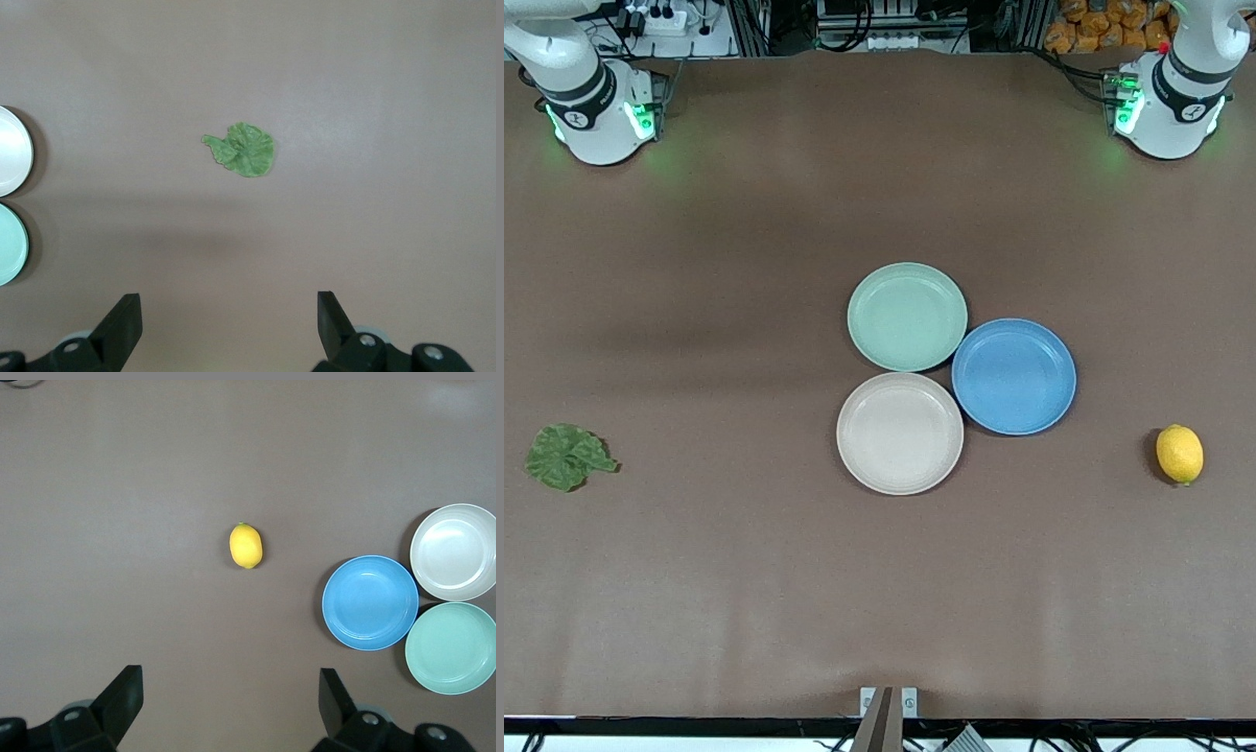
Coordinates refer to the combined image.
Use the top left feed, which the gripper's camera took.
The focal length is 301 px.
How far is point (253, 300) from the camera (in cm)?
64.5
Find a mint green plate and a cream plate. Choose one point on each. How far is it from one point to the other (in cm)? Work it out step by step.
Mint green plate: at (10, 242), depth ≈ 64.0 cm
Cream plate: at (11, 151), depth ≈ 62.6 cm
Offset across the image ≈ 19.6 cm
Depth offset = 64.0 − 62.6 = 1.4 cm
Straight-line distance = √(offset across the image² + depth offset²) = √(19.6² + 1.4²) = 19.6 cm
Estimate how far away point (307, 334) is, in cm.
64.6
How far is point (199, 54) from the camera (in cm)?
60.2
